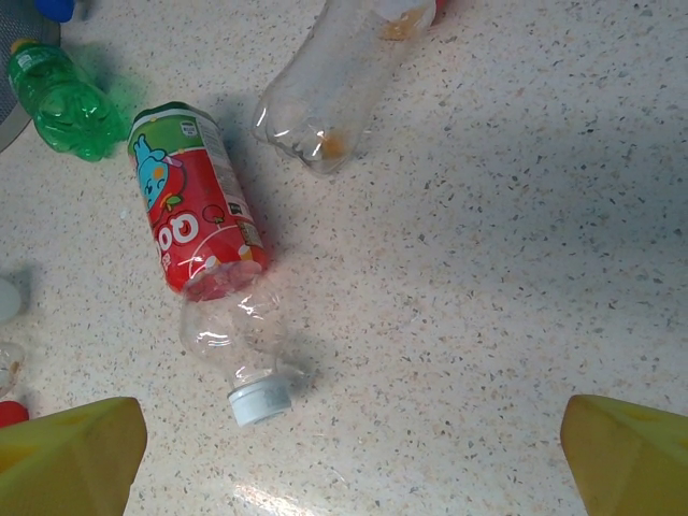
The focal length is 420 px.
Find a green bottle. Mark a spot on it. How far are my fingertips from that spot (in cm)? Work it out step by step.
Where the fingertips would meet: at (351, 418), depth ≈ 9.3 cm
Green bottle: at (77, 120), depth ≈ 33.5 cm
Ahead = object depth − fingertip depth = 33.5 − 9.3 = 24.2 cm
Right of the fingertips ≈ -21.7 cm
Down from the fingertips ≈ -14.8 cm
Distance = √(ahead² + right² + down²) = √(24.2² + (-21.7)² + (-14.8)²) = 35.7 cm
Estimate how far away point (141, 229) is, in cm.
33.5
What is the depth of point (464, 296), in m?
0.22
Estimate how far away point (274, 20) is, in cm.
32.6
